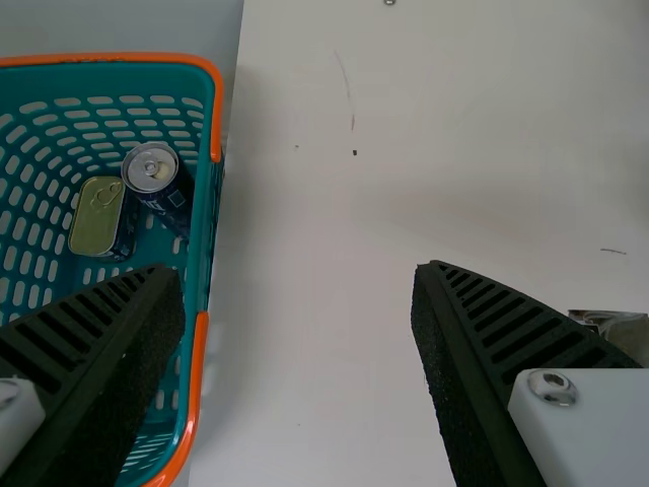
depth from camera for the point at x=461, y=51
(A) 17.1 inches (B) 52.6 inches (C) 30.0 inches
A

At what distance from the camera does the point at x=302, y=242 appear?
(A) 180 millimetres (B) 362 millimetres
B

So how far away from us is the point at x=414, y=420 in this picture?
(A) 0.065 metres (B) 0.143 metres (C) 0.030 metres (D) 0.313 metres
D

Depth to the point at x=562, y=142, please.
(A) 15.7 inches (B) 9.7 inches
A

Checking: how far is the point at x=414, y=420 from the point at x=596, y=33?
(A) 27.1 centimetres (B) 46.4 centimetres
B

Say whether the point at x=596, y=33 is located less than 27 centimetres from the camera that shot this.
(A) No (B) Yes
A

